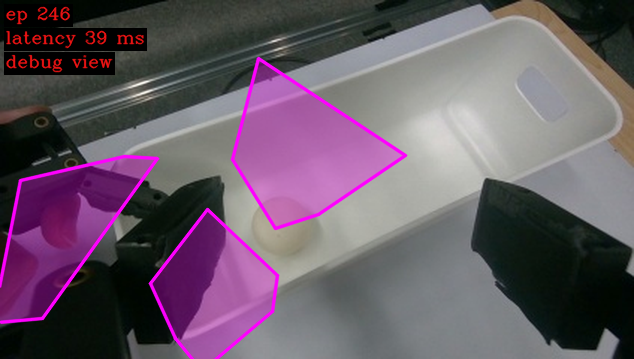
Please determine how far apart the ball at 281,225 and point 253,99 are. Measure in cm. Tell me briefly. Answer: 12.4 cm
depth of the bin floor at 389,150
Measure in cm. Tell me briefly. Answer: 27.6 cm, roughly.
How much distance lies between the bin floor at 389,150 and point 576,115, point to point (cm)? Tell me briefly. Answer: They're about 12.7 cm apart.
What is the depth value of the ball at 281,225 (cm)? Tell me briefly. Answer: 24.7 cm or so.
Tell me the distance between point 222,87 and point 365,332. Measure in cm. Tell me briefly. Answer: ~106.3 cm
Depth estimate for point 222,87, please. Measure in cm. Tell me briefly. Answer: 112.8 cm from the camera.
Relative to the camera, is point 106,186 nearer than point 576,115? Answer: Yes
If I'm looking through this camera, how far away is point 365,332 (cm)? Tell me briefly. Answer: Estimated at 22.4 cm.
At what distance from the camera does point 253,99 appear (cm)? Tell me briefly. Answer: Depth: 29.9 cm.
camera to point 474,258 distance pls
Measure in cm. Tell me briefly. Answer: I'd estimate 24.7 cm.
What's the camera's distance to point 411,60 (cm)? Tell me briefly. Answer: Somewhere near 20.4 cm.
